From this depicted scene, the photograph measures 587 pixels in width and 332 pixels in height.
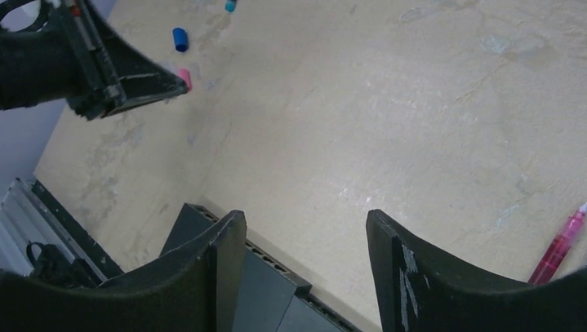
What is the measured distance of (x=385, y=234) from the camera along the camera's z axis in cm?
11.2

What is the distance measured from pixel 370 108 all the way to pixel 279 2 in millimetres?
186

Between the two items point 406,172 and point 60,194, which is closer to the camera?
point 406,172

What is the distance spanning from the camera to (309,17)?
1.229 ft

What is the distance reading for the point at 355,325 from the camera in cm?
27.3

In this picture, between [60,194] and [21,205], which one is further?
[21,205]

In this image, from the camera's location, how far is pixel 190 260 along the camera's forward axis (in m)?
0.089

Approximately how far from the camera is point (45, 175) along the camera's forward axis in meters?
0.600

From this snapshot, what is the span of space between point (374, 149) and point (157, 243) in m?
0.274

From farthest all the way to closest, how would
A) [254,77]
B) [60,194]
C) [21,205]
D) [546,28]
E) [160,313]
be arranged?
[21,205] > [60,194] > [254,77] > [546,28] > [160,313]

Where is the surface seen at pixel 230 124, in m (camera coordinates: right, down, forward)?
(-0.070, -0.046, 0.399)

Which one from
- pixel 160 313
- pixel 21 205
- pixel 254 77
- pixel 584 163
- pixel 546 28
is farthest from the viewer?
pixel 21 205

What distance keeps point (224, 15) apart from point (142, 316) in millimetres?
454

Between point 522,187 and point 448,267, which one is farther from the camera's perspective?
point 522,187

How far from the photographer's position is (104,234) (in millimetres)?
475

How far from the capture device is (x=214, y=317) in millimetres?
97

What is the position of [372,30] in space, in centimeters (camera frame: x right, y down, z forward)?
(7.5, -12.8, 32.9)

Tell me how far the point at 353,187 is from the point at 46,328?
0.273m

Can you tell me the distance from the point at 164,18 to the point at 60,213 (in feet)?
1.080

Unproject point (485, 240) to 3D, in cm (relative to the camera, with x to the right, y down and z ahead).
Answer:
(13.3, 5.2, 24.0)

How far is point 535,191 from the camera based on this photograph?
23.0 cm

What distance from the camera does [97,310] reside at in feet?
0.154

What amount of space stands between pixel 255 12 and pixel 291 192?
229 mm
